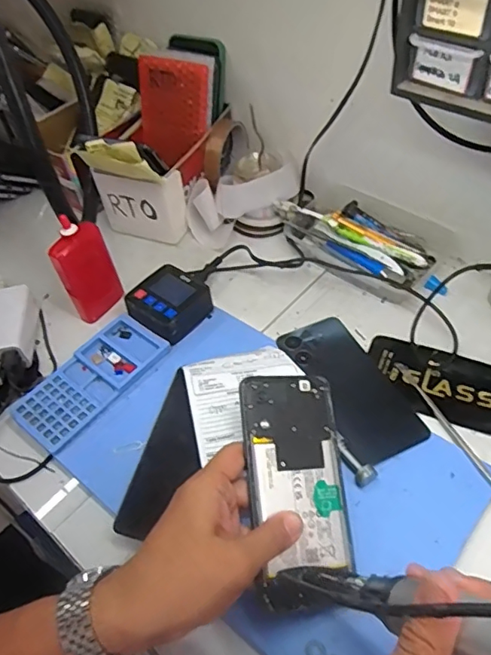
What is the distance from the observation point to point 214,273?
0.599 meters

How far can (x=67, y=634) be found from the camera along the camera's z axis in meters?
0.307

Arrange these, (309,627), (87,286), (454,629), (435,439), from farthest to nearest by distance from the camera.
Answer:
(87,286)
(435,439)
(309,627)
(454,629)

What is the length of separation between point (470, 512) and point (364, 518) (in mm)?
82

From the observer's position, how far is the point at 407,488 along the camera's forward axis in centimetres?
42.7

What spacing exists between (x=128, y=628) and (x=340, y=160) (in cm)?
52.8

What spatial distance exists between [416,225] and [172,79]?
0.327 m

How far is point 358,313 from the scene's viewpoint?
1.812 ft

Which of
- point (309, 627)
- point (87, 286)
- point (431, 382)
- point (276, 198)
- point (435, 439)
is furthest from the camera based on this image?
point (276, 198)

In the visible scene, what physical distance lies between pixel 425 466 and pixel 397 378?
0.309ft

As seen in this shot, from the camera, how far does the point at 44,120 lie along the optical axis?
27.51 inches

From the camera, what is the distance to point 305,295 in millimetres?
582

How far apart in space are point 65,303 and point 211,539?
36.5 centimetres

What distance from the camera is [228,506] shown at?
35.3cm

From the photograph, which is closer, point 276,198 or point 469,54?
point 469,54

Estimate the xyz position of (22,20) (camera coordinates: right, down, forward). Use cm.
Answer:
(-27.2, -37.4, 64.9)

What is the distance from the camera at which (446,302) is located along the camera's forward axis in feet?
1.829

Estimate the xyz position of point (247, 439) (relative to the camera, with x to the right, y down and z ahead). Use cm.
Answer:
(0.1, 8.1, 38.6)

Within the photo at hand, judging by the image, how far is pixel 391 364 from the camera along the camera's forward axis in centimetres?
51.2

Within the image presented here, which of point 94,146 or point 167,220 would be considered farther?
point 167,220

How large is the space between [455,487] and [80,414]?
331mm

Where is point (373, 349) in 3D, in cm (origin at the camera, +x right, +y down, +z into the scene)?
(12.7, 2.2, 52.4)
